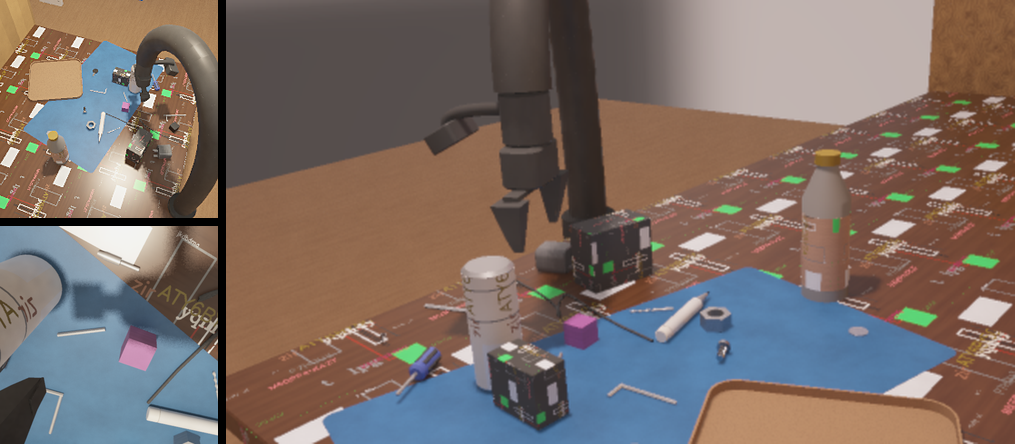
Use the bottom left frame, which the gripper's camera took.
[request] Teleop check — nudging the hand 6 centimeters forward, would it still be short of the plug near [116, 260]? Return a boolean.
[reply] True
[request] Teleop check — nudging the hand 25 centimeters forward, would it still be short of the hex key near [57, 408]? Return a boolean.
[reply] False
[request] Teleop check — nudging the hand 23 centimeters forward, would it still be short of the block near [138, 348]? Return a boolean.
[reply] False
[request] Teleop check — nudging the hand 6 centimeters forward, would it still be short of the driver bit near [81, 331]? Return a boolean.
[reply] True
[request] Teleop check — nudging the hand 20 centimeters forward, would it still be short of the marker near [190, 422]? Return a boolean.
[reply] False
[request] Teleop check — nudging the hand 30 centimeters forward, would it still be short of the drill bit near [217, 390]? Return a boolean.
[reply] False
